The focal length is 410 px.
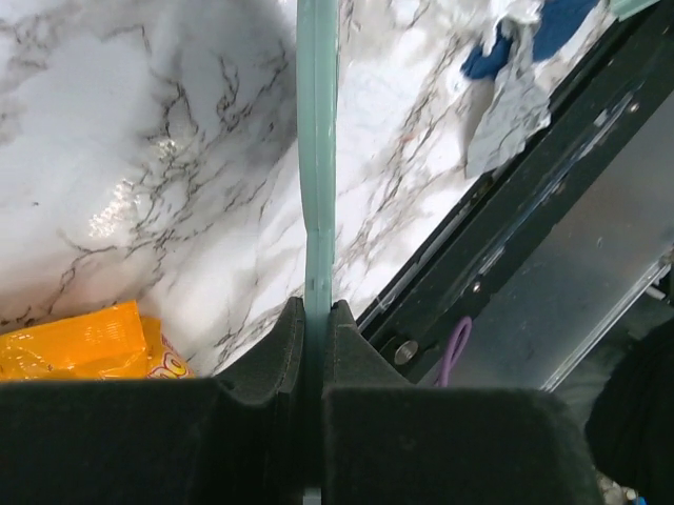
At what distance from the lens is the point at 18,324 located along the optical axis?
209mm

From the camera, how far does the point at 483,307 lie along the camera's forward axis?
461 millimetres

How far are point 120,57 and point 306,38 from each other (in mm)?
118

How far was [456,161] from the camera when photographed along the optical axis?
322 millimetres

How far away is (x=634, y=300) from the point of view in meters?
0.756

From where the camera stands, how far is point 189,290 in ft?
0.829

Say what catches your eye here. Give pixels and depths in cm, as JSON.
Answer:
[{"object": "brush", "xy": [317, 158], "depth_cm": 11.2}]

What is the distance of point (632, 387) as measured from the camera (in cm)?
82.1

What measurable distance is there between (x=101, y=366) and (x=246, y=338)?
110mm

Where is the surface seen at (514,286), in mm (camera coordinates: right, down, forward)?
(202, 34, 475)

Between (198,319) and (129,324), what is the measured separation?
0.230 feet

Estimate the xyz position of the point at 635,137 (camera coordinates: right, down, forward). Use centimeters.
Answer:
(32.5, -13.2, 44.8)

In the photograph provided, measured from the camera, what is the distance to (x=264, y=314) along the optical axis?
0.970 ft

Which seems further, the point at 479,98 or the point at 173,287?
the point at 479,98

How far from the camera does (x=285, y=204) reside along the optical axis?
0.259 meters

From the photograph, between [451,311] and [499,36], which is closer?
[499,36]

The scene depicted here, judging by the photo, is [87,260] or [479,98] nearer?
[87,260]

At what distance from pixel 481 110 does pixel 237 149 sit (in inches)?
7.48
